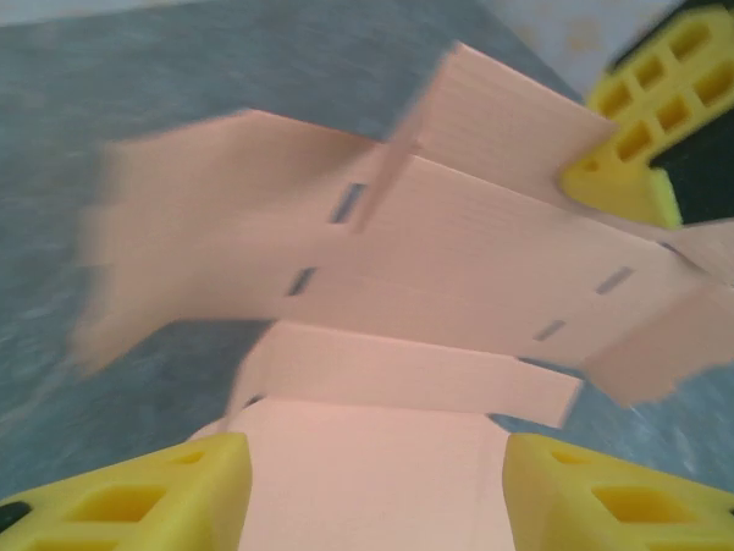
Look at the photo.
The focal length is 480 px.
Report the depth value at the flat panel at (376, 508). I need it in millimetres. 258mm
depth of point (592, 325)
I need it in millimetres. 259mm
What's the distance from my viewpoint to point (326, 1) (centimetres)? 56.3cm
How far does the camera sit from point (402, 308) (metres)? 0.223m
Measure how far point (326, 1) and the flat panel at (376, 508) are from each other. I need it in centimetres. 54.5cm
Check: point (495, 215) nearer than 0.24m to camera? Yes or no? yes
